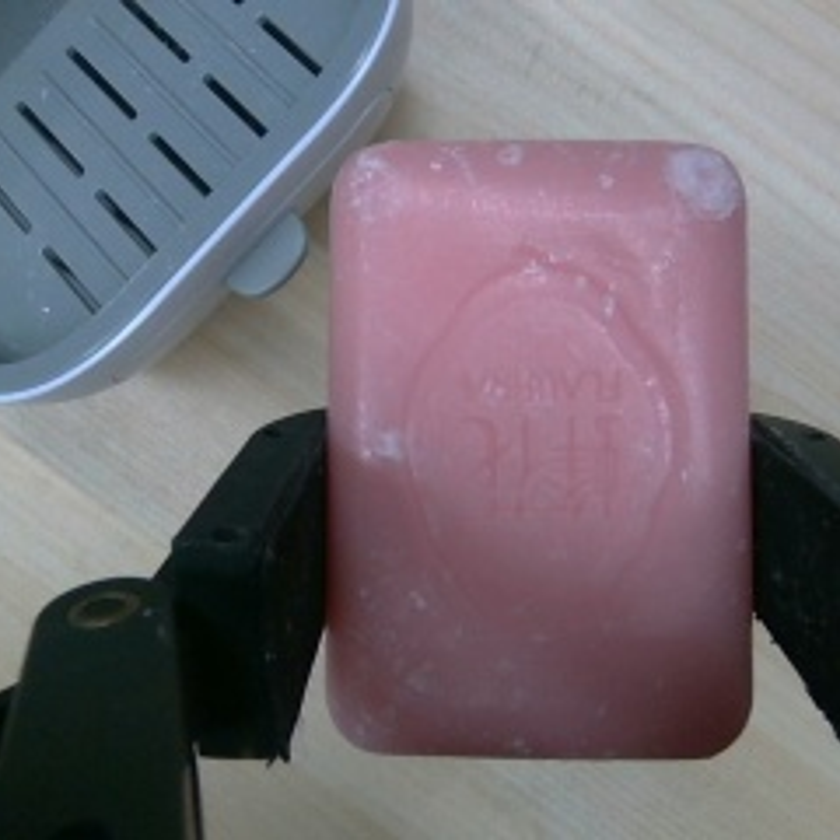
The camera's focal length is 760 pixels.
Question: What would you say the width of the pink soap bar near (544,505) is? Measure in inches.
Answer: 1.9 in

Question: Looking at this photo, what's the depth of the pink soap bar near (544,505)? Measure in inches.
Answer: 3.4 in

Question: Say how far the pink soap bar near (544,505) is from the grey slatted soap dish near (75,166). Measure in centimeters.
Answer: 13.7 cm

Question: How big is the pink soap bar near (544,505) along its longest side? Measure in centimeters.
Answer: 7.0 cm

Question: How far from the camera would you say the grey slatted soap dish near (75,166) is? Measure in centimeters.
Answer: 16.3 cm

